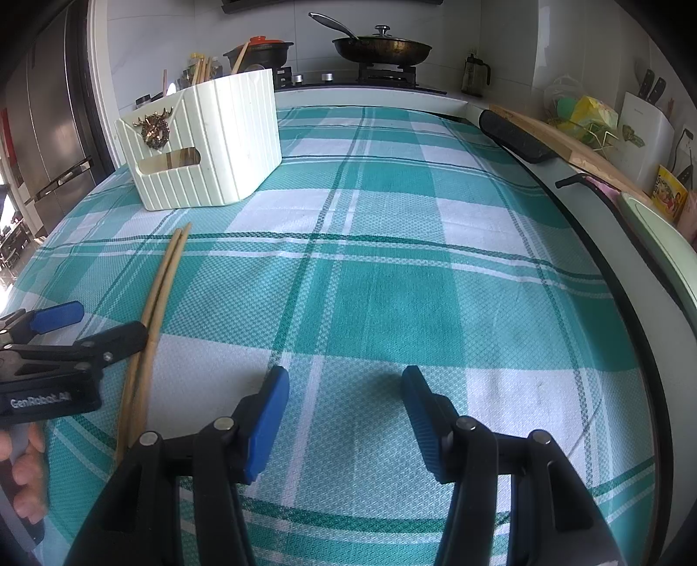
point [453, 116] or the checked cloth at [392, 305] farther away: point [453, 116]
deeper of point [470, 230] and point [490, 197]: point [490, 197]
point [178, 368] distance from lens: 0.126 meters
point [113, 280] observed depth: 0.174 meters
viewer distance to point [382, 129]: 0.401 meters
true distance point [113, 280] to the checked cloth at [392, 305]: 0.237 meters
viewer distance to point [391, 473]: 0.096 meters
